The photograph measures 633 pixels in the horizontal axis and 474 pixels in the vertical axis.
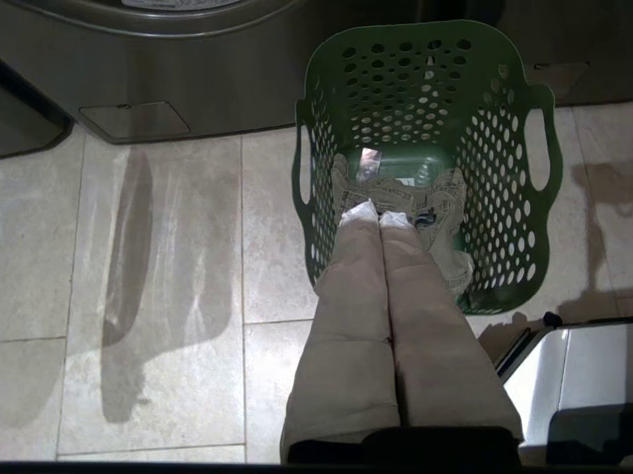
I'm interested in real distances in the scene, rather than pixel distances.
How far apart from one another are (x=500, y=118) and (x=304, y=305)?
44.7cm

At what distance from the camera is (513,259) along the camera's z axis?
1.786ft

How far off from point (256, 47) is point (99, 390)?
647 mm

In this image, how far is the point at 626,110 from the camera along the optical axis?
2.667 feet

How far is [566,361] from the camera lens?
486mm

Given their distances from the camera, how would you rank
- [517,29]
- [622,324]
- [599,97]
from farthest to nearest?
[599,97] → [517,29] → [622,324]

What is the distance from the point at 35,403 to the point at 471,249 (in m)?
0.815

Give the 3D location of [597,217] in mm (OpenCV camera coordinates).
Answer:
(522, -36, 768)

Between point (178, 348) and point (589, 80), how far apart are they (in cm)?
88.1

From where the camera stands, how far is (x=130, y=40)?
1.992 ft

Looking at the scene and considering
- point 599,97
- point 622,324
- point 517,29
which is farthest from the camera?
point 599,97

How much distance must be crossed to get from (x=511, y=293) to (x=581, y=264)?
35.5cm

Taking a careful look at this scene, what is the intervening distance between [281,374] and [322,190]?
346mm

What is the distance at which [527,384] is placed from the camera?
0.486 metres

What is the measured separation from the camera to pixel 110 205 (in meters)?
0.868

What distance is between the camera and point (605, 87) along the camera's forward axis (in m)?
0.759

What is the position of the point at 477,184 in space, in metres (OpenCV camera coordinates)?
(0.257, -0.084, 0.673)

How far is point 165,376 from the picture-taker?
77.3 centimetres

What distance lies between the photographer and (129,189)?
2.862 feet

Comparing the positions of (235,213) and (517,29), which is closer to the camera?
(517,29)

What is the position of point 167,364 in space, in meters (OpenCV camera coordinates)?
(-0.267, 0.229, 0.778)

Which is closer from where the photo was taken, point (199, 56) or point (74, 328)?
point (199, 56)

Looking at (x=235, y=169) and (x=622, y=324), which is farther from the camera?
(x=235, y=169)
